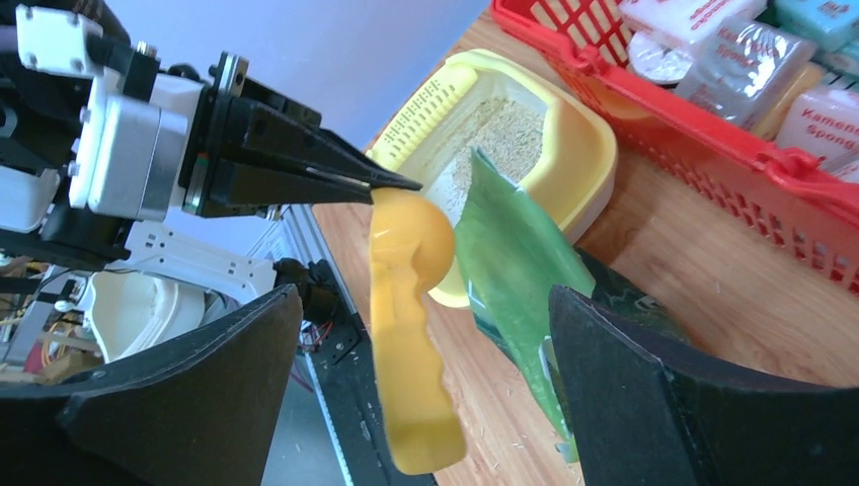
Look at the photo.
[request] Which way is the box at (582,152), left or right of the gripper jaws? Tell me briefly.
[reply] In this image, the box at (582,152) sits on the gripper's right.
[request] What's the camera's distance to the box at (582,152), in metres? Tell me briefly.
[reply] Measured from the camera, the box at (582,152) is 0.434 m away.
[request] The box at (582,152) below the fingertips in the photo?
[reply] No.
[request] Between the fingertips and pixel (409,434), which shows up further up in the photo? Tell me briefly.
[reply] In the photo, the fingertips appear further up.
